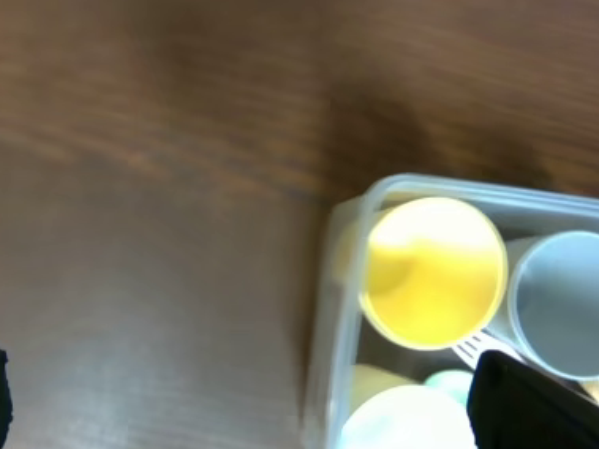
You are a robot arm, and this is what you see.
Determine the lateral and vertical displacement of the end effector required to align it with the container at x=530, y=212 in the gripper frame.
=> right: 15.8 centimeters / down: 5.6 centimeters
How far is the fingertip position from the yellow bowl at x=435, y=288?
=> 23.3 centimeters
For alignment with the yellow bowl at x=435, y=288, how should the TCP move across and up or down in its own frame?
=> right: 11.7 centimeters / down: 10.6 centimeters
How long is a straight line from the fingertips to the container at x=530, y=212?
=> 23.8 centimeters
